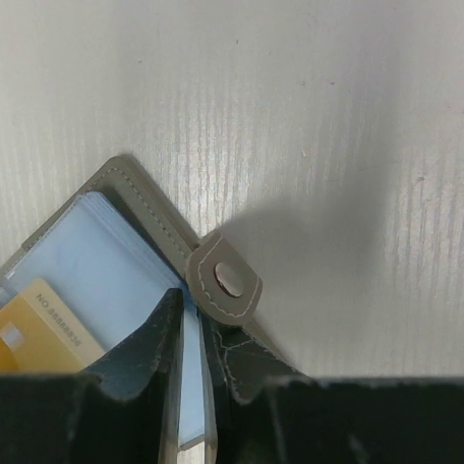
the wallet at x=115, y=249 offset from gripper (L/R): 28 mm left.
the tan-orange credit card at x=34, y=338 offset from gripper (L/R): 64 mm left.
end effector to the wallet at x=115, y=249 axial: 19 mm.
